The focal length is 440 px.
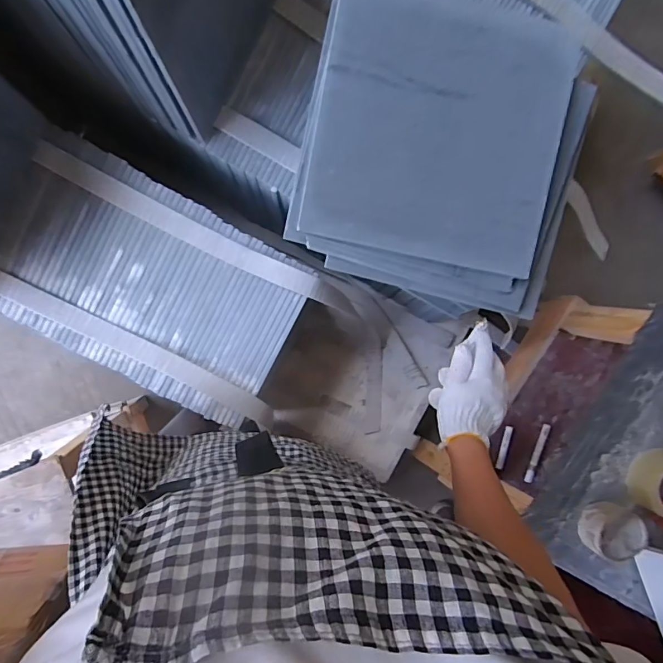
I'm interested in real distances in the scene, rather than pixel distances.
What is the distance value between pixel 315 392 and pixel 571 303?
0.616 m

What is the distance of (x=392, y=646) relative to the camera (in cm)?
17.0

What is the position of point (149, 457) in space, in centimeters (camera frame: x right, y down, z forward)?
(-27.2, 19.0, 61.1)

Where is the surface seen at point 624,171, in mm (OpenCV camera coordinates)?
(840, -453, 1421)

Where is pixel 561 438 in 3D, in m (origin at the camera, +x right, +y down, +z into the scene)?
(0.534, 0.262, 1.078)

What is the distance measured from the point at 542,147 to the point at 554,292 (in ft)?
3.509

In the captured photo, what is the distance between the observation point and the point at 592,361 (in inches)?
43.06

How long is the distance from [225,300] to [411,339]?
533 millimetres

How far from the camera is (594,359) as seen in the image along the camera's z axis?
1.091 meters

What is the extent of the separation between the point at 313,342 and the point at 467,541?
2.710 feet

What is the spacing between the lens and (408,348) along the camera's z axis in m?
1.107

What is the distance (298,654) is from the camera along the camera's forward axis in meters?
0.161

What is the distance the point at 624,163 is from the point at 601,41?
0.674 metres

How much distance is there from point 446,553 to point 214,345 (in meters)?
0.588

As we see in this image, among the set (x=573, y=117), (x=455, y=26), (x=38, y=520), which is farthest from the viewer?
(x=573, y=117)

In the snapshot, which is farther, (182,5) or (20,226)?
(20,226)

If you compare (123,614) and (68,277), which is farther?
(68,277)

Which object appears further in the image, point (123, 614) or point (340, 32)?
point (340, 32)

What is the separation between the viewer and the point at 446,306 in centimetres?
75.8

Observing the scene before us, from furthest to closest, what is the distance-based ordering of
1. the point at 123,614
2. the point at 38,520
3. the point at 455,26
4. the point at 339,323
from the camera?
the point at 339,323 → the point at 455,26 → the point at 38,520 → the point at 123,614

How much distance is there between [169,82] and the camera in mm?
563

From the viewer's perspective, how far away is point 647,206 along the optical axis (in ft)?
4.788

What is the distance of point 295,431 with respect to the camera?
40.51 inches
